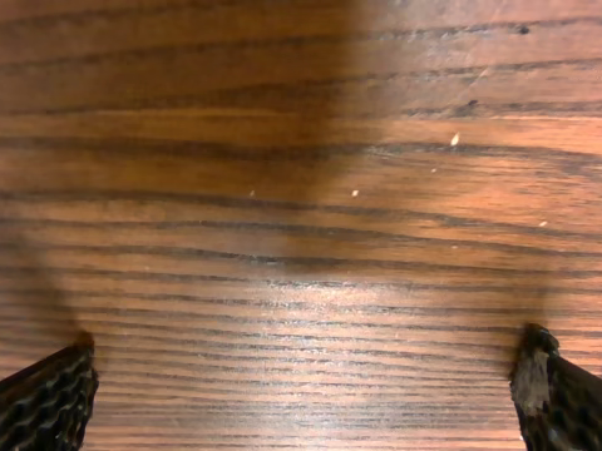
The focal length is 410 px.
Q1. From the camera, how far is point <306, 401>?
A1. 0.102 m.

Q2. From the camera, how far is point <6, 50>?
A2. 0.063 m.

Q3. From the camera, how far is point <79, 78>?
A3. 0.065 m.

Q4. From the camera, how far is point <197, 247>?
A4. 0.081 m.

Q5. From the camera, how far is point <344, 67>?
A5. 0.066 m.

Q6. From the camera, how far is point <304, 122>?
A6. 0.070 m.

